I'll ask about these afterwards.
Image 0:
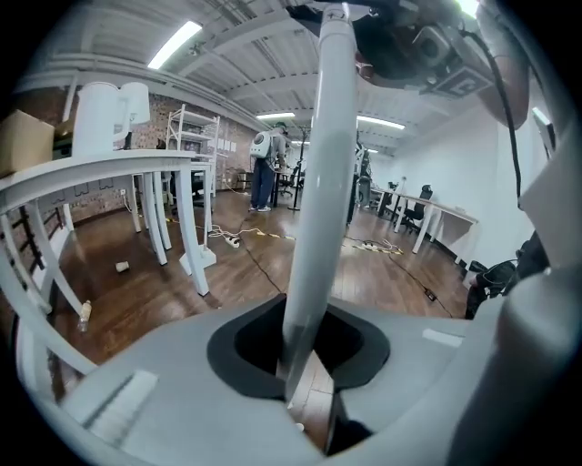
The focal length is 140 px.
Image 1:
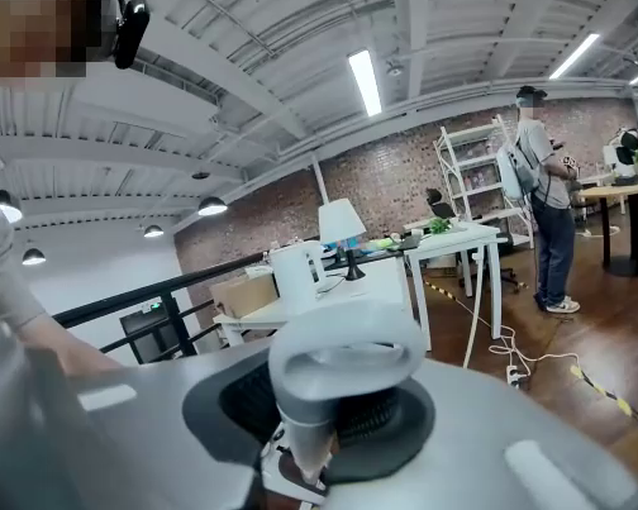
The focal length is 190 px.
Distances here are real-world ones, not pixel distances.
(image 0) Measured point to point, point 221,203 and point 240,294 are 2.51m apart.
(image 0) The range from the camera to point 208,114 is 2.77m.
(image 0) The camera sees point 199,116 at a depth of 2.12m.
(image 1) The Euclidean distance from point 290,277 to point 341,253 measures 0.86m.
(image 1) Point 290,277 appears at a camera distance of 0.68m.
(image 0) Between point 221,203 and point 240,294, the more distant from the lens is point 221,203.
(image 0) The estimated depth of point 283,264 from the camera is 1.12m.
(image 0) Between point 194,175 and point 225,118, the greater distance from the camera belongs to point 225,118.
